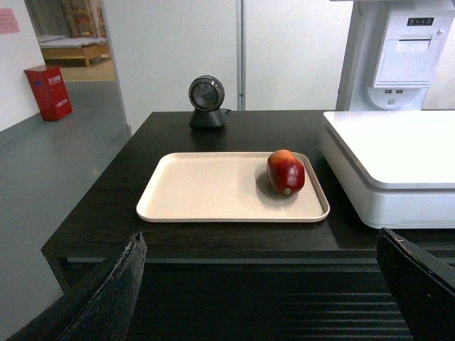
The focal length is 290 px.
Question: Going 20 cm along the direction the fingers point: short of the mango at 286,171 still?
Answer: Yes.

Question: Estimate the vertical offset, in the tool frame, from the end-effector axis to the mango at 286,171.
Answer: Down 15.8 cm.

